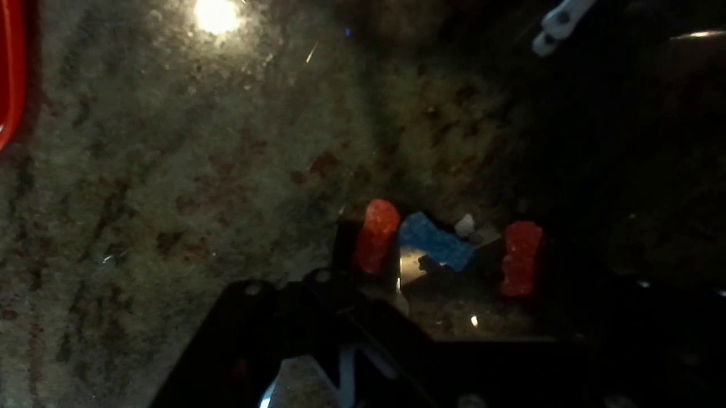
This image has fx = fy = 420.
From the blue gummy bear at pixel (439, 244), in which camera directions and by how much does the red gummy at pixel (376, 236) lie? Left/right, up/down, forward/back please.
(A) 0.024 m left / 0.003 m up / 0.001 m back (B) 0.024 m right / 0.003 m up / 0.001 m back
(A) 0.024 m left / 0.003 m up / 0.001 m back

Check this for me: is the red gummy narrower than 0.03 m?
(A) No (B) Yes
(B) Yes

